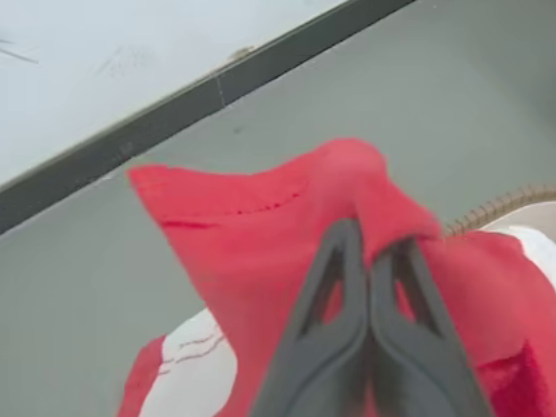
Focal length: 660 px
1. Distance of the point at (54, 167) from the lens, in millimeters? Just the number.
631
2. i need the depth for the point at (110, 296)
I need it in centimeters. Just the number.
59
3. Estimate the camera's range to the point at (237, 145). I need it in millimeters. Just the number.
664
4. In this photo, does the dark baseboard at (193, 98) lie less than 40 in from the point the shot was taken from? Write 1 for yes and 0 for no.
1
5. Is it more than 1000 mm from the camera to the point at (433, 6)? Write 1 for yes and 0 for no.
0
